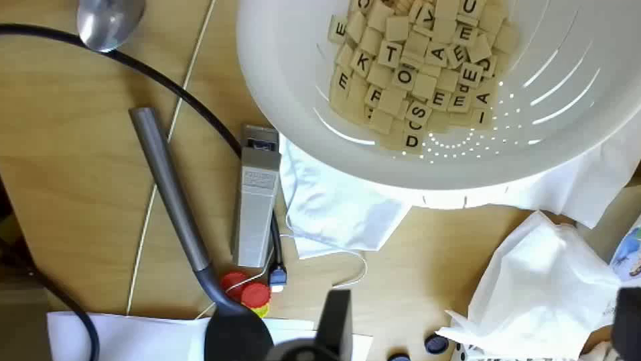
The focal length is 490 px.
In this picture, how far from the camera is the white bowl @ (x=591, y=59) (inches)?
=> 13.8in
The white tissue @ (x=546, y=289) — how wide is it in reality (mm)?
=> 147mm
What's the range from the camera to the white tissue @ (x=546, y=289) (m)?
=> 0.584m
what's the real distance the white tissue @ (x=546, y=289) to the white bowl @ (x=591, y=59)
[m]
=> 0.301m
